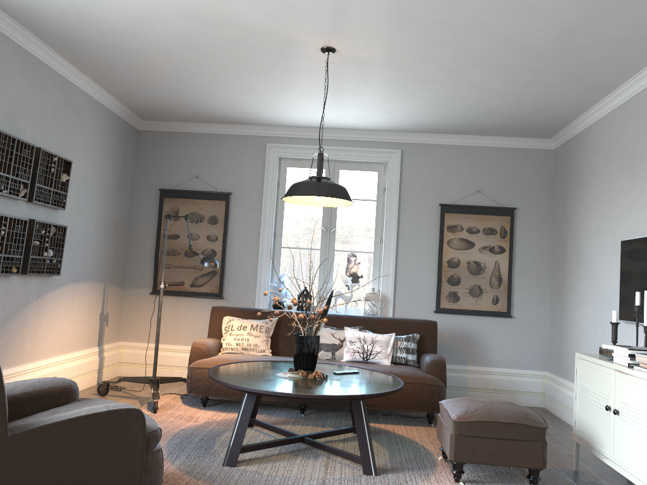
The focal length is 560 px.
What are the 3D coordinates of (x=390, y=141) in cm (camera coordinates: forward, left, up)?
(596, -72, 103)

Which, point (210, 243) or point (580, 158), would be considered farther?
point (210, 243)

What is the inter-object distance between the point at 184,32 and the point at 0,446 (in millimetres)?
2800

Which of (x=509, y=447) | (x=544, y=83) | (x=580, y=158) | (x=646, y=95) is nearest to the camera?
(x=509, y=447)

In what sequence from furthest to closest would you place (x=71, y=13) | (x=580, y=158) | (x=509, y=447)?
(x=580, y=158)
(x=71, y=13)
(x=509, y=447)

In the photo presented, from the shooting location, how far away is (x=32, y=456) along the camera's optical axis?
2.05m

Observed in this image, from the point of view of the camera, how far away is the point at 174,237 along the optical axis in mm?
5975

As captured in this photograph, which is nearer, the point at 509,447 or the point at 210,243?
the point at 509,447

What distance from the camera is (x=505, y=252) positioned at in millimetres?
5771

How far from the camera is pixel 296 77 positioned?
4492 millimetres

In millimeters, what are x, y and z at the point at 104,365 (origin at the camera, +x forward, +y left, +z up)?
(5536, 2163, -1250)

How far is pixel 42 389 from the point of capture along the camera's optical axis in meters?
2.69

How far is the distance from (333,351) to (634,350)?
2.51 m

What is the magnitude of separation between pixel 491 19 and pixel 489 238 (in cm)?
287

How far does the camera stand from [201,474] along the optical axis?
3.12 metres

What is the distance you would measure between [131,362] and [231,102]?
2893mm

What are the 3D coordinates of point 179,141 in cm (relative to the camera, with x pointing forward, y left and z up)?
(610, 156, 106)

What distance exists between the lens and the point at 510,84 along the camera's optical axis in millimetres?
4367

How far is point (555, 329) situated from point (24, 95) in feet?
16.7

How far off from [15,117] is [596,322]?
15.6 ft

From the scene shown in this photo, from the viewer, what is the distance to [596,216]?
4740 mm

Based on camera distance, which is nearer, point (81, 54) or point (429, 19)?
point (429, 19)

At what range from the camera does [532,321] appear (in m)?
5.74
